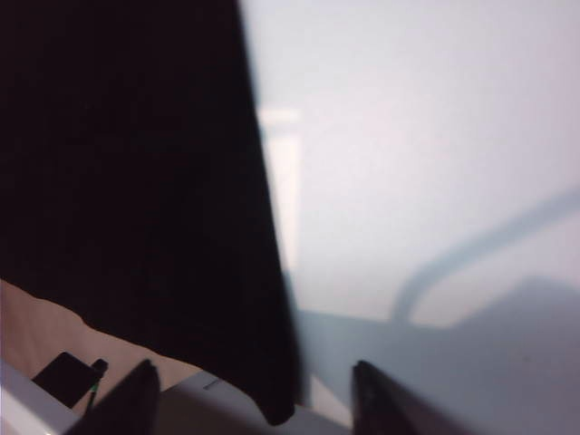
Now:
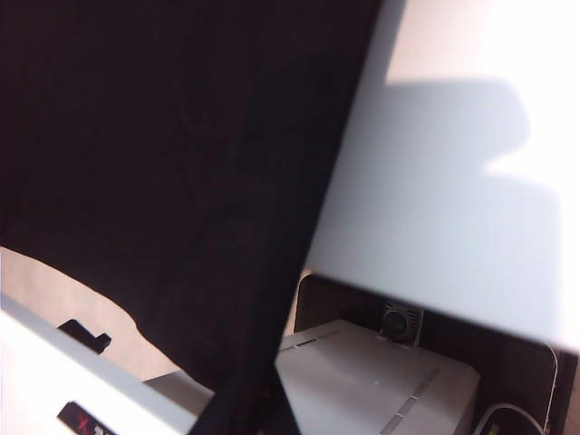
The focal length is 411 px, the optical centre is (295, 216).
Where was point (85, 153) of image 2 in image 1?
out of view
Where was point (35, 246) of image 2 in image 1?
out of view
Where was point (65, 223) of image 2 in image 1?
out of view
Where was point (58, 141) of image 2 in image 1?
out of view
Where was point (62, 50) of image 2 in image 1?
out of view
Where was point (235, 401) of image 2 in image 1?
on the gripper
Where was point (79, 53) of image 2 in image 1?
out of view
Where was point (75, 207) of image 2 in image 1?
out of view
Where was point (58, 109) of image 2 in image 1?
out of view
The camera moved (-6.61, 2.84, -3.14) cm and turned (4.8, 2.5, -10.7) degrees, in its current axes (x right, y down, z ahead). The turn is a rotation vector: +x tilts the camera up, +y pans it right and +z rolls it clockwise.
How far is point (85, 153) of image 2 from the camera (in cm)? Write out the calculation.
Same point in image 1: out of view, so can't triangulate
Depth by eye ≈ 27.3 cm
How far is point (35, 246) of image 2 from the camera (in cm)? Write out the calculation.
Same point in image 1: out of view, so can't triangulate
Depth by eye ≈ 29.8 cm
